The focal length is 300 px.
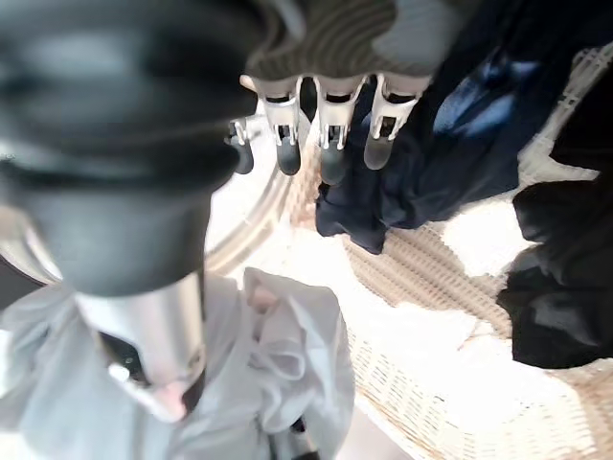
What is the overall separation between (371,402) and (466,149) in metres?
0.30

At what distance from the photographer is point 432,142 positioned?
0.805 feet

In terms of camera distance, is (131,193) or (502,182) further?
(502,182)

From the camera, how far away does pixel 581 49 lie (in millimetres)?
213

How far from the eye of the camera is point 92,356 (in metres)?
0.13

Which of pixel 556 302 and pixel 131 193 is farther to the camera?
pixel 556 302

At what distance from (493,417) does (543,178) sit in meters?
0.28

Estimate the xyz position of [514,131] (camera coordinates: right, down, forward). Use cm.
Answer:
(16.3, -8.2, 22.2)

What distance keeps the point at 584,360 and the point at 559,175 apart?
15.0 centimetres

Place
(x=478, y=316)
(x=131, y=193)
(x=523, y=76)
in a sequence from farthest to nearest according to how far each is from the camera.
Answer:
(x=478, y=316) > (x=523, y=76) > (x=131, y=193)

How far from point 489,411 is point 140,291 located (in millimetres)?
432

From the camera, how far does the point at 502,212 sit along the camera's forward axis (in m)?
0.28

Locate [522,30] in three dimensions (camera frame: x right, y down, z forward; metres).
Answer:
(0.159, -0.148, 0.207)

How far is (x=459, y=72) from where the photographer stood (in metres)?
0.23

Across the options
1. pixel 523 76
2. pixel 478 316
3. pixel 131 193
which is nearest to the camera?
pixel 131 193

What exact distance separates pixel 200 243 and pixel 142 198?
0.70 inches

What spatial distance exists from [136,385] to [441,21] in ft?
0.36

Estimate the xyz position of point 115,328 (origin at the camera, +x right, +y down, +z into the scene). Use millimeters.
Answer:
(-39, 18, 67)

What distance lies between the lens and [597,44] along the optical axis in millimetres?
208

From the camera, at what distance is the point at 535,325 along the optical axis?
9.89 inches

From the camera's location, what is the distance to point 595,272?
22.0 cm

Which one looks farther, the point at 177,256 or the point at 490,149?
the point at 490,149

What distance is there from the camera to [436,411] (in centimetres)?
38.3
